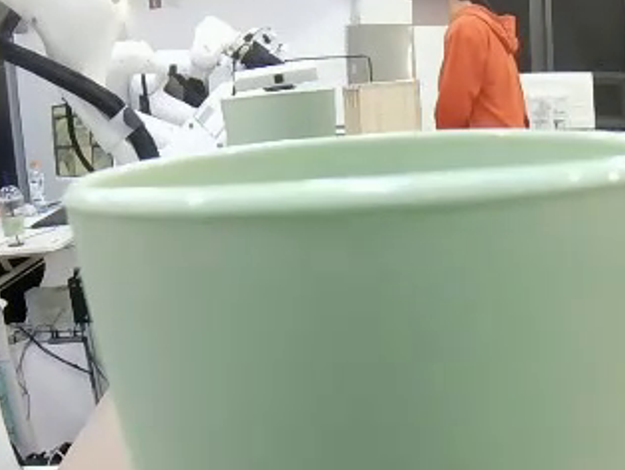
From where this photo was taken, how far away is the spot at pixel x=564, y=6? approx. 5.29 m
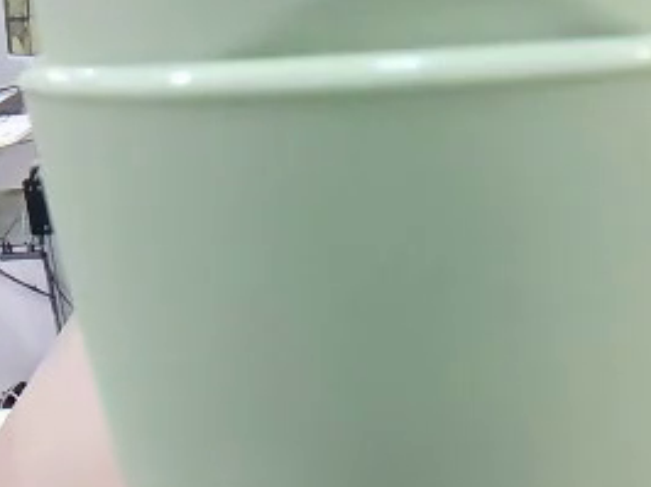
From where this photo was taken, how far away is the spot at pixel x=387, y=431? approx. 0.07 m
